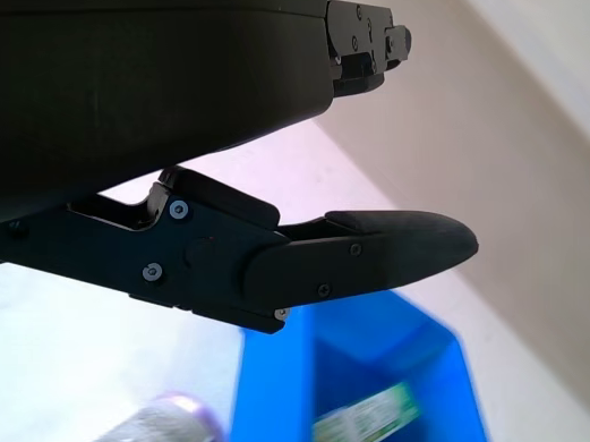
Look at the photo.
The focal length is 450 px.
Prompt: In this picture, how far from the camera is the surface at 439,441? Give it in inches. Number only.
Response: 12.1

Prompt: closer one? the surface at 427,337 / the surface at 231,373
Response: surface at 231,373

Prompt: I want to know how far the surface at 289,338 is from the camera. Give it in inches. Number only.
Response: 10.1

